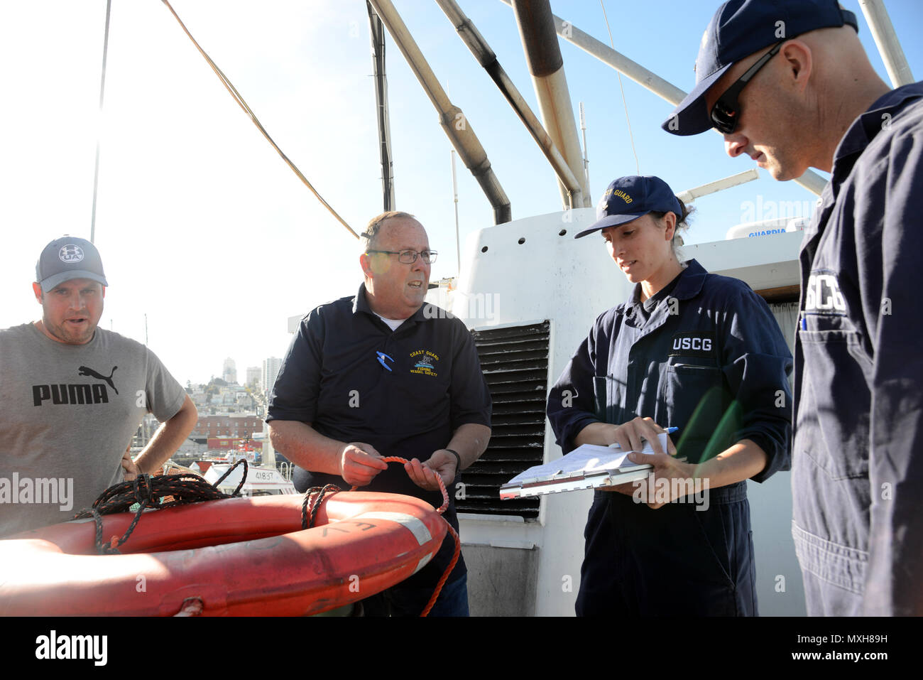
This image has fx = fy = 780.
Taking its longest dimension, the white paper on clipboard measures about 27 cm.
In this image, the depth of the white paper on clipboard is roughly 124 cm.
